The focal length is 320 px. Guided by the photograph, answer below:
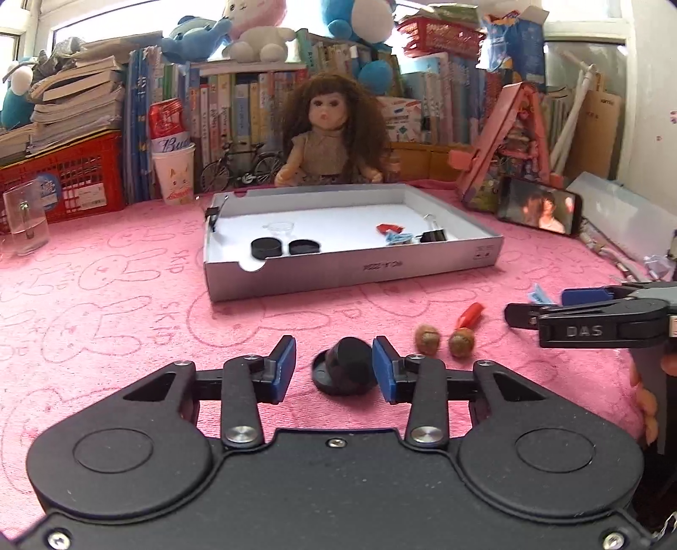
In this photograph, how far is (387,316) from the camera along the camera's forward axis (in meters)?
0.23

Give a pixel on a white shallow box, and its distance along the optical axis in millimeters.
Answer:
(351, 271), 264 millimeters

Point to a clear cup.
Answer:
(26, 220)

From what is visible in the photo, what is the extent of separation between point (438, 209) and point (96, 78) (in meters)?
0.61

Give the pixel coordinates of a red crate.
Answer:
(64, 178)

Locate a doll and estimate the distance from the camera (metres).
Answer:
(330,131), 0.496 metres

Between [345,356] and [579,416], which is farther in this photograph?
[345,356]

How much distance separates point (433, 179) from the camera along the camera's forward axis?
0.66 meters

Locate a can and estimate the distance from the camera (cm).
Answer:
[167, 123], 40.9 cm

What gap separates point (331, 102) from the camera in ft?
1.53

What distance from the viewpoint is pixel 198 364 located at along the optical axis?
178 mm

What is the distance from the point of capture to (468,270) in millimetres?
312

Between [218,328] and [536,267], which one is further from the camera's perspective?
[536,267]

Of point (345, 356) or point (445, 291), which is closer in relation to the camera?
point (345, 356)

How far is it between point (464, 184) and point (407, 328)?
0.40 metres

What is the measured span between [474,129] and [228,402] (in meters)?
0.82

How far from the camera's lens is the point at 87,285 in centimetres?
24.6

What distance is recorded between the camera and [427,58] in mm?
597

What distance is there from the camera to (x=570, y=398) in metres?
0.15

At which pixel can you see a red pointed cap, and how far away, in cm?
(470, 315), 22.5 cm

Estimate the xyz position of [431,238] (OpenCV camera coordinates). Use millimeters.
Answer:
(108, -33, 350)

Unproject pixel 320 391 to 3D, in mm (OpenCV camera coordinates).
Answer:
(-9, 71, 170)

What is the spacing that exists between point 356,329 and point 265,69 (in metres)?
0.53
